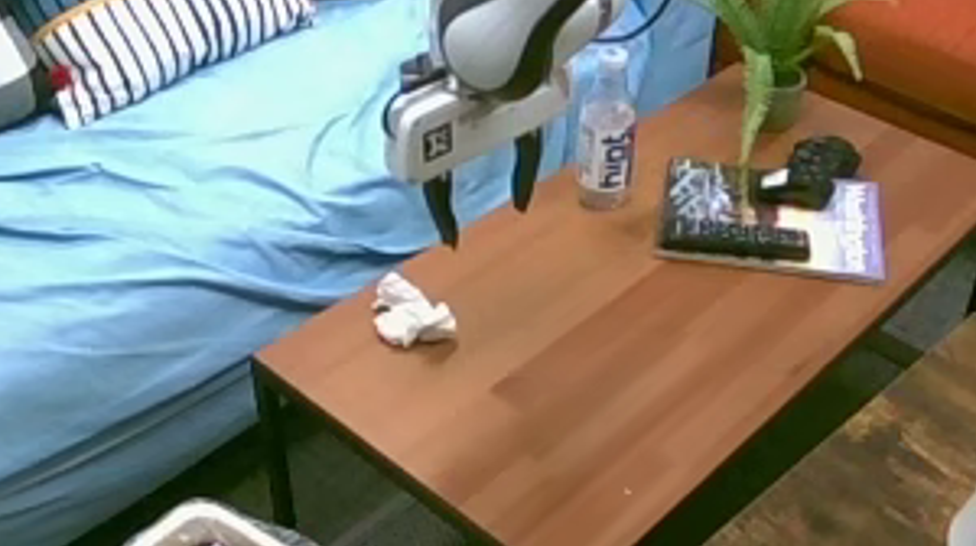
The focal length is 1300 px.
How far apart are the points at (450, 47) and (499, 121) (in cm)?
20.8
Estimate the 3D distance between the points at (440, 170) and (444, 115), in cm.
5.6
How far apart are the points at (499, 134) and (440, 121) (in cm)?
7.4
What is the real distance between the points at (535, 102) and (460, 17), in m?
0.245
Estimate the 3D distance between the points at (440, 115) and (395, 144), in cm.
4.7
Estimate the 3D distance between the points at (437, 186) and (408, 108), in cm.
9.2
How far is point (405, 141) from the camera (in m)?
1.121
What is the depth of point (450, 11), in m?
0.980
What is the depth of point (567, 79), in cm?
121.4
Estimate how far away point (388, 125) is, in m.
1.118
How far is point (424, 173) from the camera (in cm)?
115.1
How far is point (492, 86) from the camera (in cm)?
98.4
